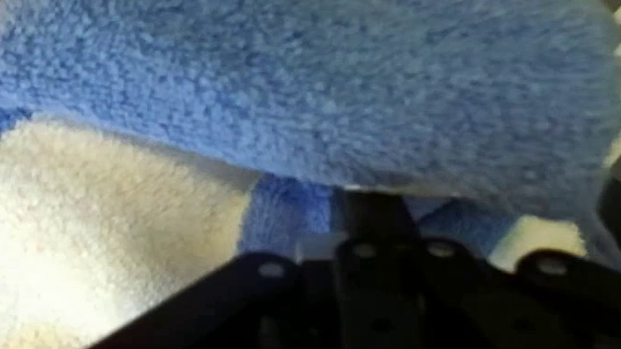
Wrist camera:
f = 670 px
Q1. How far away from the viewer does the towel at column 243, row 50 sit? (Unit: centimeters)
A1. 14.9 cm

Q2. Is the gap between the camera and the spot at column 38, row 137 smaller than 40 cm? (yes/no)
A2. yes

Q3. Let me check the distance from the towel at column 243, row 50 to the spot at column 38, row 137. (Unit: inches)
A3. 2.3 in

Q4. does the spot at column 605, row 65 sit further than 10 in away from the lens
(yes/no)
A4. no

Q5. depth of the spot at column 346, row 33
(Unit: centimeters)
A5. 15.0 cm

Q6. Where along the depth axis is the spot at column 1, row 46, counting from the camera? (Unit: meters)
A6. 0.155 m

